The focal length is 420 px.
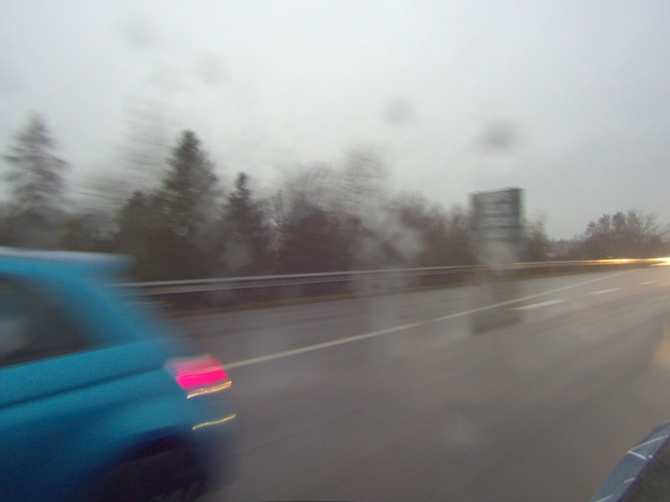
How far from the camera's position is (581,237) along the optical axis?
44242 mm

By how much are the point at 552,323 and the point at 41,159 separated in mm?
41025

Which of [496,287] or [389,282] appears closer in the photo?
[496,287]

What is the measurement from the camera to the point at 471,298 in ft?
40.5

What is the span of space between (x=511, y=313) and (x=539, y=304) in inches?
90.0

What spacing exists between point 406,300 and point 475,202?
49.0 ft

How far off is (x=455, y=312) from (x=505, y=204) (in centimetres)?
1574

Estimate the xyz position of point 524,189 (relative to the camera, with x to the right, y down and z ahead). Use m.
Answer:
(9.99, -3.15, 22.70)

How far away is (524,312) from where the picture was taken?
969 cm

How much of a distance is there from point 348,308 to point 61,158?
1523 inches

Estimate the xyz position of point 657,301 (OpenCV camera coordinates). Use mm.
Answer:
(8789, 1337, 11972)

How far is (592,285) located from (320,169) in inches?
767

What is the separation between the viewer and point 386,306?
10.5 meters

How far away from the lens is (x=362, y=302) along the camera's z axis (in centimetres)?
1127

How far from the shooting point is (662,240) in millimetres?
57021

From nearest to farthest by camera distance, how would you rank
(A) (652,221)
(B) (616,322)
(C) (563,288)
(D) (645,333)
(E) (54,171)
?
(D) (645,333) < (B) (616,322) < (C) (563,288) < (E) (54,171) < (A) (652,221)

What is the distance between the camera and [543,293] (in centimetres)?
1398

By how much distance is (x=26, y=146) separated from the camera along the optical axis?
35.0m

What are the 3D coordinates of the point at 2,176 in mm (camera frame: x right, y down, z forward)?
(-29529, -6375, 34996)

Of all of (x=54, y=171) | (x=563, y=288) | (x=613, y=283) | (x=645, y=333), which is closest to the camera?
(x=645, y=333)

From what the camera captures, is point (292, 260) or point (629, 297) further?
point (292, 260)

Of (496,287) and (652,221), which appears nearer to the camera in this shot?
(496,287)

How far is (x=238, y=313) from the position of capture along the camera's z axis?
9.23m
